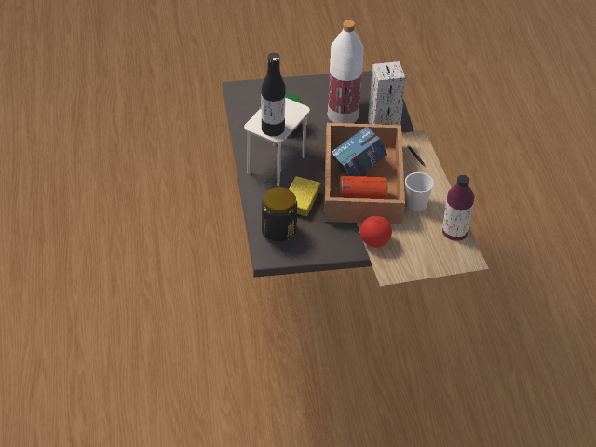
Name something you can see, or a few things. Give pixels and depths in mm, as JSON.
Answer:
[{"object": "sponge", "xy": [304, 195], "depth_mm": 3283}, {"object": "bottle", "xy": [458, 209], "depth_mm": 3147}]

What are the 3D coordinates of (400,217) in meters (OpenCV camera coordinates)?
(0.262, -0.015, 3.244)

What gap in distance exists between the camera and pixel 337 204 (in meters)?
3.22

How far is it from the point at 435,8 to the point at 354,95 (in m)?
2.17

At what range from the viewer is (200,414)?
13.027ft

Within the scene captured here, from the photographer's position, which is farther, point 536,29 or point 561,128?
point 536,29

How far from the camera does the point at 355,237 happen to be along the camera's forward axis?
3.23 m

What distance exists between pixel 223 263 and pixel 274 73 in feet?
4.66

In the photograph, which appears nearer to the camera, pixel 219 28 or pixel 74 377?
pixel 74 377

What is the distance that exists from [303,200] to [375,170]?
246 mm

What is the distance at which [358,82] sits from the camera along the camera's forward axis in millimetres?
3450

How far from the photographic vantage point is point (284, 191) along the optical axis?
10.409 ft

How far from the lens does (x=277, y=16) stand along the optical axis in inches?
214.59

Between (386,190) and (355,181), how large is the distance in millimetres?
82

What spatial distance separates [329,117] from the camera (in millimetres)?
3548

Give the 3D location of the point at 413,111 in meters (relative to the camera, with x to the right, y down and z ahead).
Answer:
(0.457, -0.442, 5.028)

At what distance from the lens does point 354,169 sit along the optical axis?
333.5 centimetres

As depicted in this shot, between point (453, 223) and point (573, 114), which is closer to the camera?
point (453, 223)
